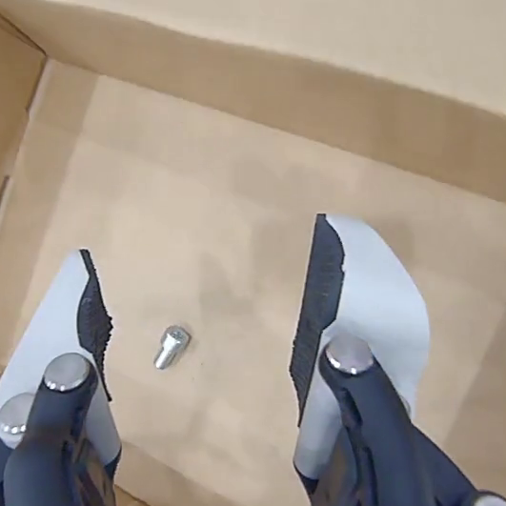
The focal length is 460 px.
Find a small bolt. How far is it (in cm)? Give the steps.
Pixel: (170, 345)
Opposite edges: (158, 369), (183, 327)
Span in pixels = sqrt((183 - 158)^2 + (369 - 327)^2) = 49 px
Physical span: about 2.5 cm
Distance from the camera = focal length * physical span / span in pixels = 460 * 2.5 / 49 = 23.5 cm
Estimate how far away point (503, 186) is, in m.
0.17
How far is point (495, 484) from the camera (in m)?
0.18
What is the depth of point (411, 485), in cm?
6.7
